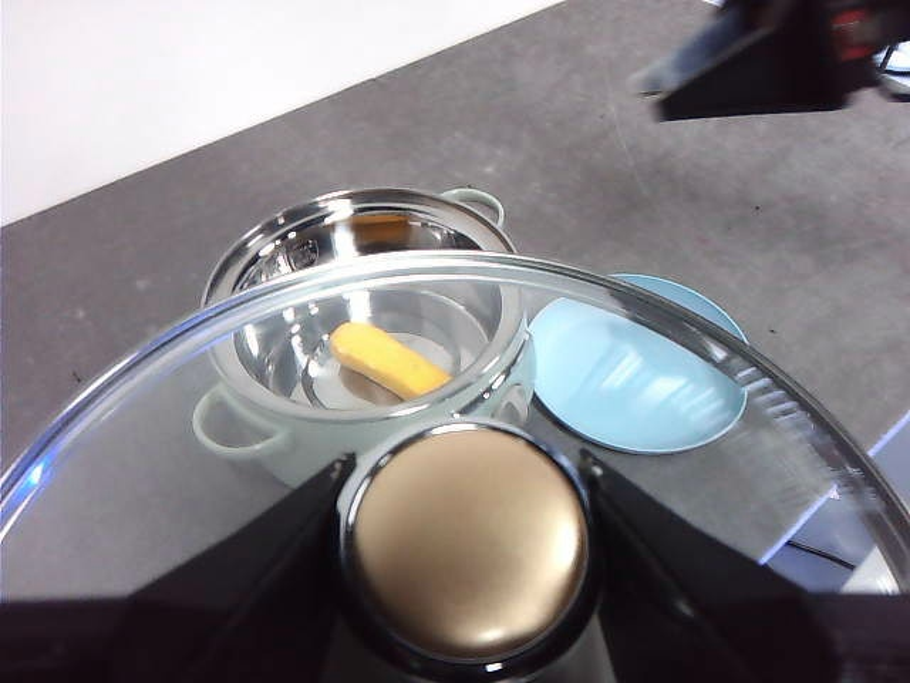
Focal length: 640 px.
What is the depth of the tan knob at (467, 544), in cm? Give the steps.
Real size ~ 3.5 cm
Endpoints: (384, 619), (556, 466)
Size in pixels = sqrt((556 - 384)**2 + (619 - 466)**2) = 230 px
Depth = focal length * real size / size in pixels = 640 * 3.5 / 230 = 9.7 cm
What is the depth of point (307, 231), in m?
0.529
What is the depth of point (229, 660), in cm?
7.5
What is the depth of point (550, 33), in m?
0.997
